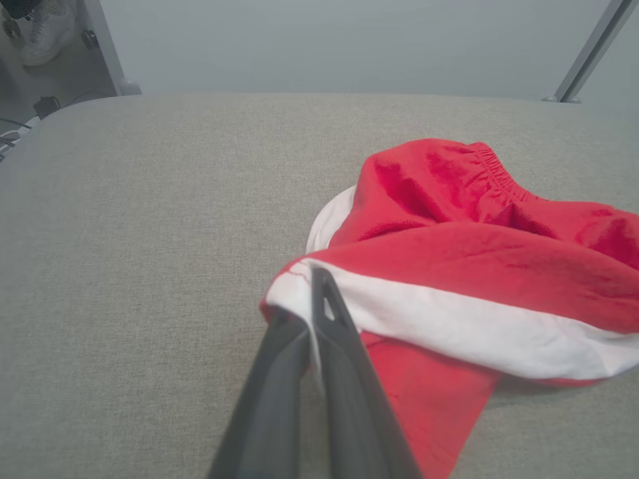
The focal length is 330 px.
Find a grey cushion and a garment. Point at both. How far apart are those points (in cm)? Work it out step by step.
Grey cushion: pixel (78, 323), depth ~ 20.4 cm
Garment: pixel (501, 281), depth ~ 16.2 cm
Gap in the image plane ~ 24.3 cm
Depth gap = 20.4 - 16.2 = 4.2 cm
Distance = sqrt(gap in the image plane**2 + depth gap**2) = sqrt(24.3**2 + 4.2**2) = 24.7 cm
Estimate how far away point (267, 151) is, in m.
0.321
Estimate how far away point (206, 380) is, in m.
0.188
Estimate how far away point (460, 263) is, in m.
0.153
